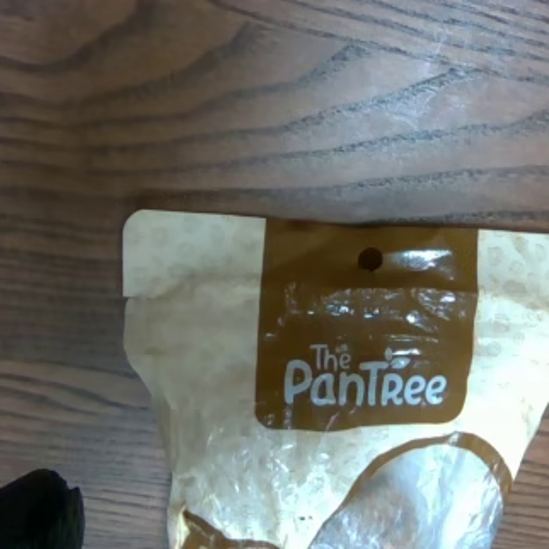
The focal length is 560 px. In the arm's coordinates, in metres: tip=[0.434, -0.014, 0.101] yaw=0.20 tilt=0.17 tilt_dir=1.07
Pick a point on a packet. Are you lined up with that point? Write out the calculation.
Packet: at (355, 355)
Going straight down, the gripper lands at: (305, 333)
Error right in the image ≈ 0.016 m
Error up in the image ≈ -0.007 m
Image right, in the arm's axes = (cos(yaw), sin(yaw)) = (cos(0.20), sin(0.20)) = (0.980, 0.199)
Image up, in the arm's axes = (-sin(yaw), cos(yaw)) = (-0.199, 0.980)
Move = error right × image right + error up × image up = 0.016 × (0.980, 0.199) + (-0.007) × (-0.199, 0.980) = (0.017, -0.004) m
New position = tip + move = (0.434, -0.014) + (0.017, -0.004) = (0.451, -0.018) m
Length of the move = √(0.017² + (-0.004)²) = 0.017 m
Lined up (within 0.02 m)? 0.017 < 0.02, so yes
